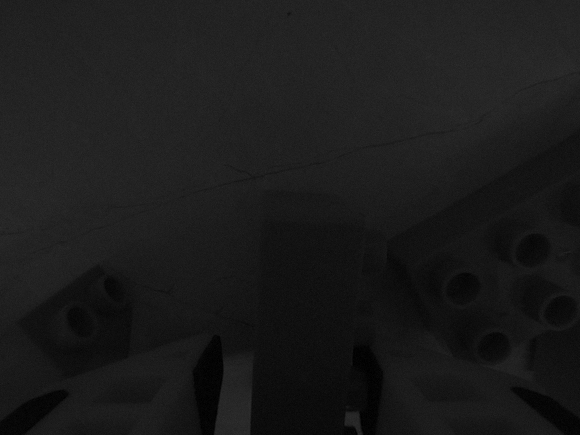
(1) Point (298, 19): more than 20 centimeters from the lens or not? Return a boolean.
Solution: False
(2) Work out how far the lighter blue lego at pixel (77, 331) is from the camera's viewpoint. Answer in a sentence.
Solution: The camera sees the lighter blue lego at pixel (77, 331) at a depth of 7.6 centimeters.
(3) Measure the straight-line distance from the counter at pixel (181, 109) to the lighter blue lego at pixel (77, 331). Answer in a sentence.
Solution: Measured in 3D, the distance from the counter at pixel (181, 109) to the lighter blue lego at pixel (77, 331) is 5.6 centimeters.
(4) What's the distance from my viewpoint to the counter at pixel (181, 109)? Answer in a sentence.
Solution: Looking through the camera, the counter at pixel (181, 109) is about 8.7 centimeters away.
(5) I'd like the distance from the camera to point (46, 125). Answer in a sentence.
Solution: The camera is separated from point (46, 125) by 8.7 centimeters.
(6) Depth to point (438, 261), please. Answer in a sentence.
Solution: The z-distance from the camera to point (438, 261) is 7.8 centimeters.
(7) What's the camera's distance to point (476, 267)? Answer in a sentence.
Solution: The estimated depth of point (476, 267) from the camera is 7.8 centimeters.
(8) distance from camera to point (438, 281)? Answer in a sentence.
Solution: The estimated depth of point (438, 281) from the camera is 7.6 centimeters.
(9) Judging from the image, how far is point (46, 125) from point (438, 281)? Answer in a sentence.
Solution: The straight-line distance between point (46, 125) and point (438, 281) is 10.0 centimeters.
